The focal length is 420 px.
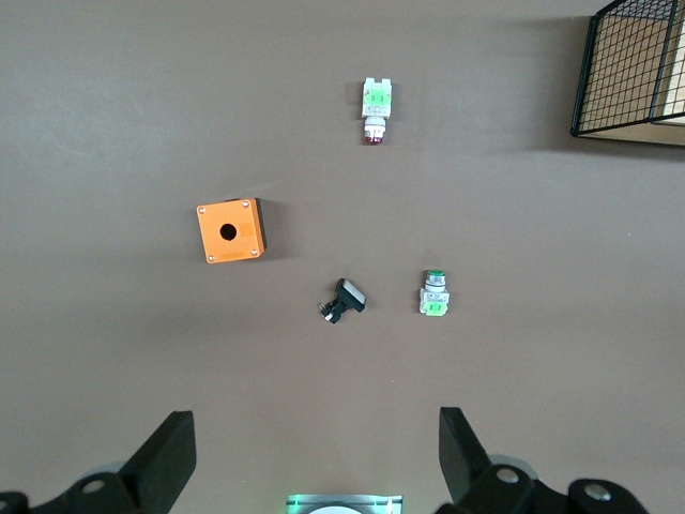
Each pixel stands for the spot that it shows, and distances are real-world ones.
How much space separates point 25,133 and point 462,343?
697 mm

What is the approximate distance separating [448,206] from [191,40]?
0.42 meters

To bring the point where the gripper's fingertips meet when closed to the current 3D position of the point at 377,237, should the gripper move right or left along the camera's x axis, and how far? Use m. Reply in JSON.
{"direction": "right", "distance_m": 0.056}

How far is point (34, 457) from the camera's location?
2.188 ft

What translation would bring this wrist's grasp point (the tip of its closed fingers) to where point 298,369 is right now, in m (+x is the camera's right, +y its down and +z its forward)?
(-0.064, 0.106, 0.481)

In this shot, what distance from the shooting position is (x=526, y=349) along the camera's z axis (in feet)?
2.12

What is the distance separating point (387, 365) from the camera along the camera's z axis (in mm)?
647

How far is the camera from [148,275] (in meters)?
0.61

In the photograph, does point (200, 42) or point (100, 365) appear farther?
point (100, 365)

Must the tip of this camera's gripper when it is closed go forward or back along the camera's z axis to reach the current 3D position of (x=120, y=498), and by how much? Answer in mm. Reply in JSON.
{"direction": "back", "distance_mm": 67}

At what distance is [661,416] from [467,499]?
2.574 ft

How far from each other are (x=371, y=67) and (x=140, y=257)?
1.395 ft

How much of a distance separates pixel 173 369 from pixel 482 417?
0.49 metres

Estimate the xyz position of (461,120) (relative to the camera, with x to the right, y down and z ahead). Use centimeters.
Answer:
(16.2, -19.7, 57.7)

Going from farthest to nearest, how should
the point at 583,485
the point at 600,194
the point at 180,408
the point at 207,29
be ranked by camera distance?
the point at 180,408, the point at 600,194, the point at 207,29, the point at 583,485

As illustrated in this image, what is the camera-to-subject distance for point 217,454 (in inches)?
26.50

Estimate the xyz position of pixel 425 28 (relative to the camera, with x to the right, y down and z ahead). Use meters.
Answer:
(0.107, -0.313, 0.553)

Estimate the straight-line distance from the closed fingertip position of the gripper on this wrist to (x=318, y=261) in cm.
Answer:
45.3

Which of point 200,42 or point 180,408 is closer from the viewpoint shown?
point 200,42

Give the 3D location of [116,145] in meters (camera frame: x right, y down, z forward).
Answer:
(-0.320, -0.162, 0.573)

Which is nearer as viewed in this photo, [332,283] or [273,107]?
[273,107]

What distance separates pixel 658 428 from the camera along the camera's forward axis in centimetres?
67.8

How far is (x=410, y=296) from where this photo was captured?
2.049ft

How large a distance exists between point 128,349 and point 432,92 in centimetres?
58.7

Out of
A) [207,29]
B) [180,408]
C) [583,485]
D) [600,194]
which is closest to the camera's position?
[583,485]

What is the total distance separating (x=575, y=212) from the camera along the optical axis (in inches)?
23.80

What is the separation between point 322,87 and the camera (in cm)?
56.5
